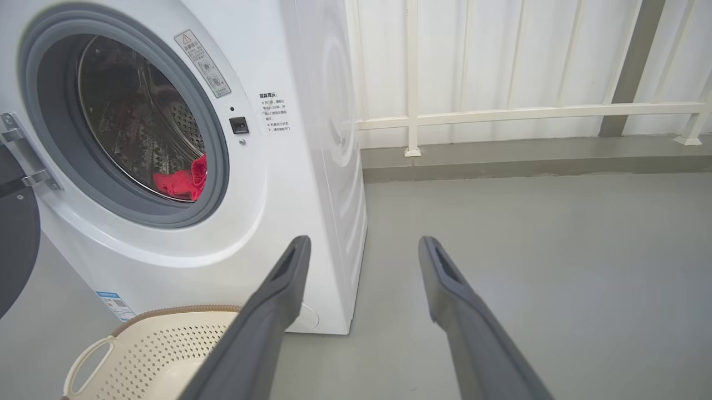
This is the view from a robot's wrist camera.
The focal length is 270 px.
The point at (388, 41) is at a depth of 93.6 cm.
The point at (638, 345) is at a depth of 44.9 cm.
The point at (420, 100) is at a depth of 103.5 cm.
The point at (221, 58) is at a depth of 30.8 cm.
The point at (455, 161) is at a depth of 102.0 cm.
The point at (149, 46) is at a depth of 31.1 cm.
